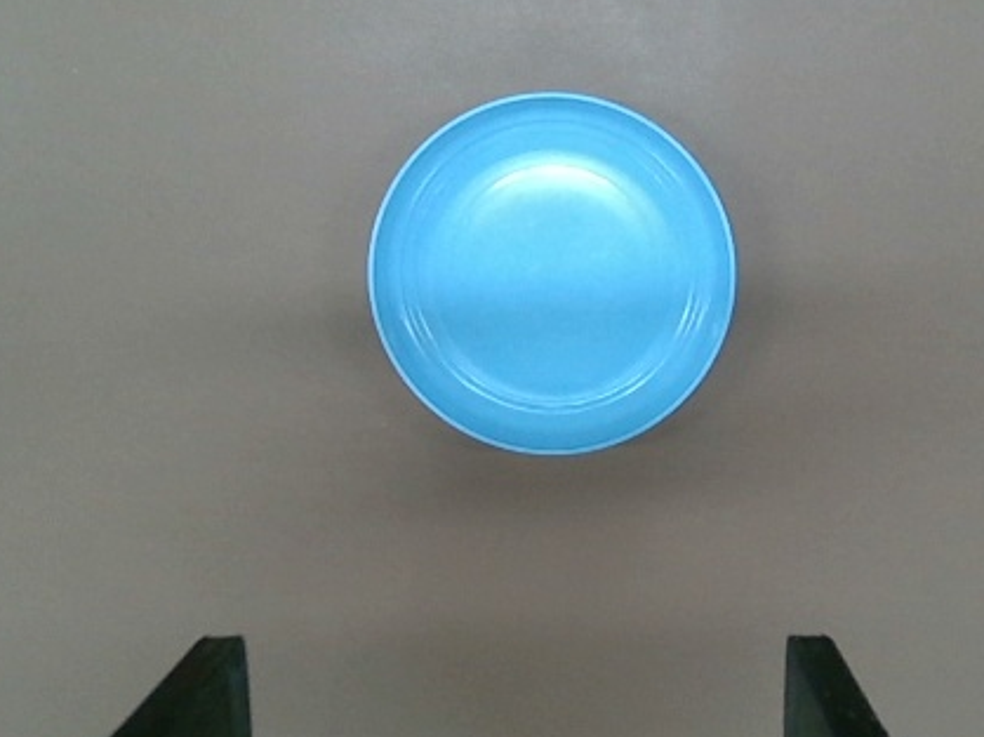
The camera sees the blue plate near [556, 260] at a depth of 51 cm.
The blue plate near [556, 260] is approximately 20 cm in width.
